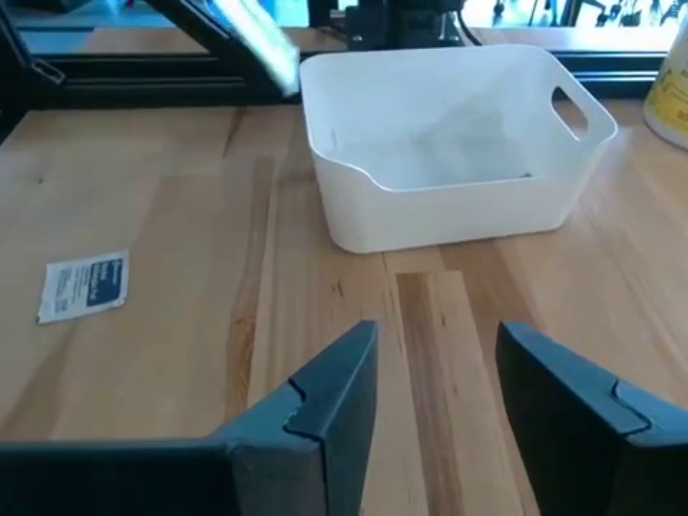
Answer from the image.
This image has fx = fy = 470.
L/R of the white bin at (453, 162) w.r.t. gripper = Right.
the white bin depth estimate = 15.4 in.
